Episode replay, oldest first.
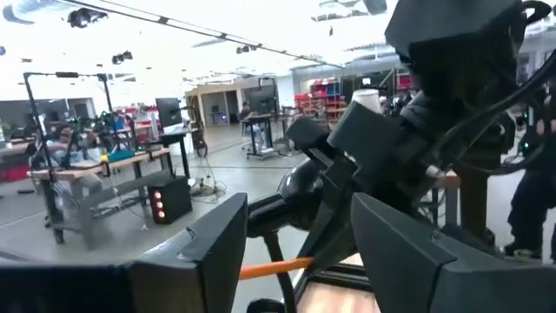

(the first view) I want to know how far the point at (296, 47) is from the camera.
5.45m
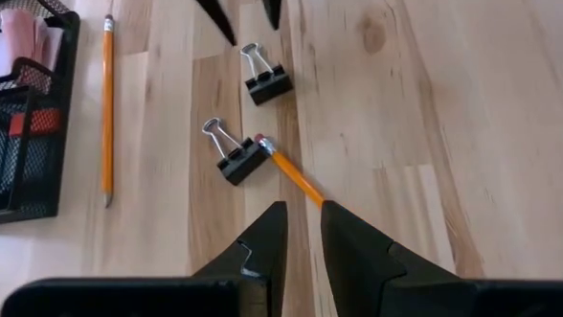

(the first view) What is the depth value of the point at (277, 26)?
5.28m
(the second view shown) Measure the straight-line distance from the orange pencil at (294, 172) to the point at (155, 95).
0.14m
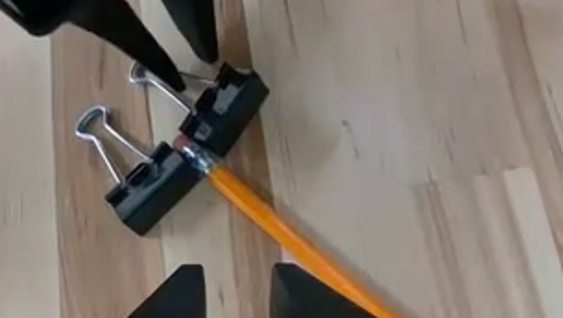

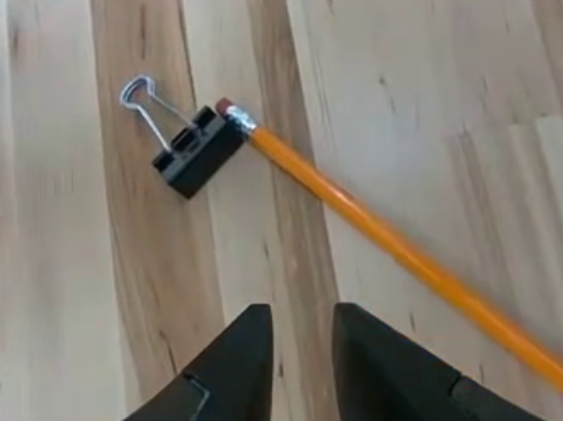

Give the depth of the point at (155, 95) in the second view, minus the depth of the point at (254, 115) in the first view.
-5.58m
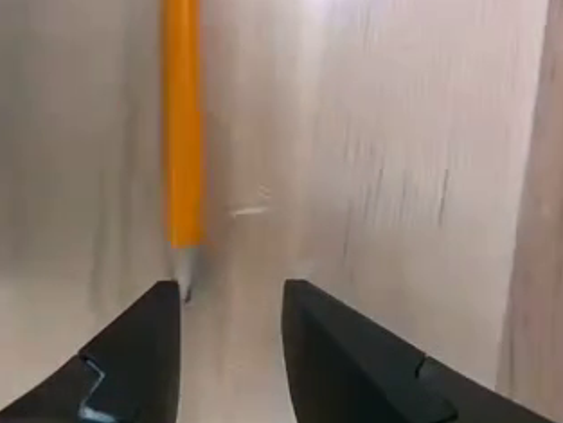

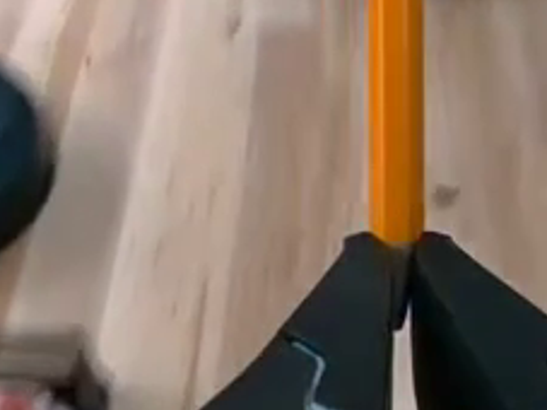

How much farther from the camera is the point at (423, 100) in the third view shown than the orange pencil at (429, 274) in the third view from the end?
0.04m
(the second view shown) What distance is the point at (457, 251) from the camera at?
0.19m
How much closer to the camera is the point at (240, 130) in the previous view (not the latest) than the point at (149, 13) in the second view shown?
0.18m
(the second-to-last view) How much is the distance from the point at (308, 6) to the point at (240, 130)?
0.03m
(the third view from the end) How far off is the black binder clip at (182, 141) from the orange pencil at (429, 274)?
0.11m
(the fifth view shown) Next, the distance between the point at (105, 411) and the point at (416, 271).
0.08m
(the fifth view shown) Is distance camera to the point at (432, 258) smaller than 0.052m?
No
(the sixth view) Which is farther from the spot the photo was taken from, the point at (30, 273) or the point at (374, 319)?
The point at (30, 273)
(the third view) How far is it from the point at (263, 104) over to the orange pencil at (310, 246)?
0.06m
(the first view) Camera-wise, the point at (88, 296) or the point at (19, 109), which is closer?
The point at (88, 296)
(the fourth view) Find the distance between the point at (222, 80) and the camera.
0.23m
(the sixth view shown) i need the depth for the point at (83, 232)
0.40m
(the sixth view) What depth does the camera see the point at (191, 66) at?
0.46m
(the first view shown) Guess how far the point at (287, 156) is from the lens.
6.03m
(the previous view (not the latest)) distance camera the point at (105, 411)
0.06m
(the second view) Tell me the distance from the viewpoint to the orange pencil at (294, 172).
0.22m
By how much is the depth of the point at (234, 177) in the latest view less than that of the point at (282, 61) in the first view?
5.18m
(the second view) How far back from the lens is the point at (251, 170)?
0.23m
